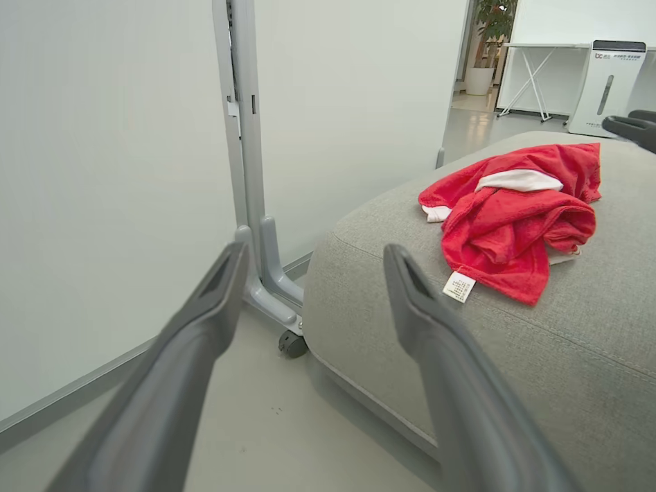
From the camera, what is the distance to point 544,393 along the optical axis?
12.89 inches

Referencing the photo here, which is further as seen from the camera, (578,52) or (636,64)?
(578,52)

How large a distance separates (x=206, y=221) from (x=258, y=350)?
0.281m

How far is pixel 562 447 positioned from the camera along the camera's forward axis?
32.2 cm

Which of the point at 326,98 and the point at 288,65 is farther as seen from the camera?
the point at 326,98

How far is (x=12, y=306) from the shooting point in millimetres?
420

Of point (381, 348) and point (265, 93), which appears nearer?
point (381, 348)

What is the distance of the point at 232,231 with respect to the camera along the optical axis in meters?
0.682

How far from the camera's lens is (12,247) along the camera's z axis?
0.400 meters

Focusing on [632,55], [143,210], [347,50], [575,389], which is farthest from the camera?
[632,55]

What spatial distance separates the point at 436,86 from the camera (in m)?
1.127

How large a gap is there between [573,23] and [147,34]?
3539 mm

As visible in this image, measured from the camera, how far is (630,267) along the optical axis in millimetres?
366

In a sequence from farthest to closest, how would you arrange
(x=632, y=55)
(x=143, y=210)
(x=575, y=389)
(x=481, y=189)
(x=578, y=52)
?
1. (x=578, y=52)
2. (x=632, y=55)
3. (x=143, y=210)
4. (x=481, y=189)
5. (x=575, y=389)

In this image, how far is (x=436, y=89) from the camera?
3.719ft

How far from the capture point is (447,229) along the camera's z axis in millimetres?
400

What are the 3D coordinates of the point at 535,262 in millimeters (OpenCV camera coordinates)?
(221, 18, 373)

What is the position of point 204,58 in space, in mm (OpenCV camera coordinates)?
(-196, -299, 517)

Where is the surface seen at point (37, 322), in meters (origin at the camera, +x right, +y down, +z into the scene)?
(-0.416, 0.111, 0.453)

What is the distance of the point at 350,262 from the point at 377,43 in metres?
0.641

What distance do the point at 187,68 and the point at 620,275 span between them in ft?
2.027

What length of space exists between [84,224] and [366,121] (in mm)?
694

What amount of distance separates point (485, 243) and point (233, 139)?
18.09 inches
